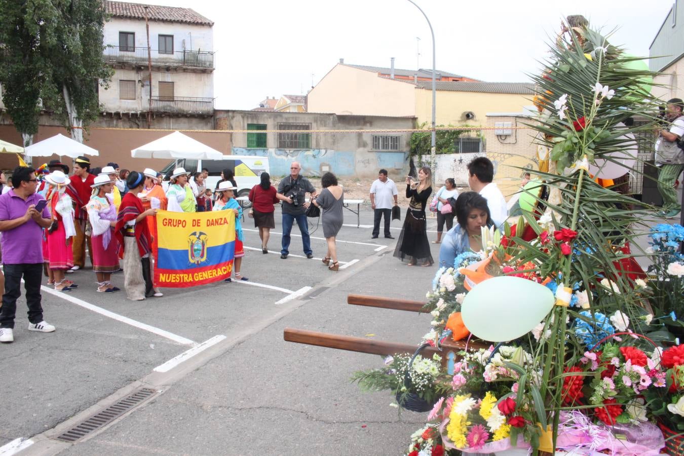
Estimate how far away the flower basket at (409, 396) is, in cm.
321.7
